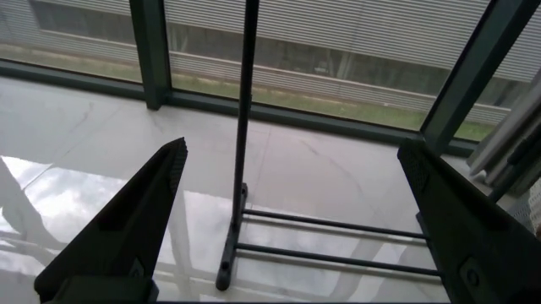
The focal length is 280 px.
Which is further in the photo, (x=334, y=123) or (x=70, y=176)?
(x=334, y=123)

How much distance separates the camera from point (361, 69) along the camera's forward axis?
132.6 centimetres

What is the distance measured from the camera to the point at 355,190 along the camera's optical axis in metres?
1.141

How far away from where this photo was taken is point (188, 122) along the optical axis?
4.457ft

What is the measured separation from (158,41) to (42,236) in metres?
0.931

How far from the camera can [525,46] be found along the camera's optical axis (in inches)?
45.89

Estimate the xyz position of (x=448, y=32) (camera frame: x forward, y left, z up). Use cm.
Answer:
(119.0, -79.8, 52.1)

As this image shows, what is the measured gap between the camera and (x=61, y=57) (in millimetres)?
1469

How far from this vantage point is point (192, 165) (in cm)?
112.6

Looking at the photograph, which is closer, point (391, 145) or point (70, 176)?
point (70, 176)

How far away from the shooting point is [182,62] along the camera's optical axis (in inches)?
56.11

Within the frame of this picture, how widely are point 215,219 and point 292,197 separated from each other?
0.307 m

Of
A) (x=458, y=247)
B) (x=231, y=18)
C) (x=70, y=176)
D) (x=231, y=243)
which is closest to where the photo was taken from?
(x=458, y=247)

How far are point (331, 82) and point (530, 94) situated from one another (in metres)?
0.784

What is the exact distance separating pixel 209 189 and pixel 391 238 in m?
0.687

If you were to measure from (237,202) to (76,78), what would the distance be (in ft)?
4.079

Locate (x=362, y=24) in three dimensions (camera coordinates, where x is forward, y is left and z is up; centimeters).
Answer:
(121.6, -42.8, 56.4)

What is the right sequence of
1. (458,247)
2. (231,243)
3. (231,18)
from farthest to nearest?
(231,18) > (231,243) > (458,247)

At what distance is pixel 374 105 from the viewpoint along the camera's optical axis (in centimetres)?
141.8

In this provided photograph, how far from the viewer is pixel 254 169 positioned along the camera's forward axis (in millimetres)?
1160

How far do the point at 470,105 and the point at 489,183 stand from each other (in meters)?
0.382

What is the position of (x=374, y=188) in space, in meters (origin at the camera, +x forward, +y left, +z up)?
(1.160, -0.457, -0.158)
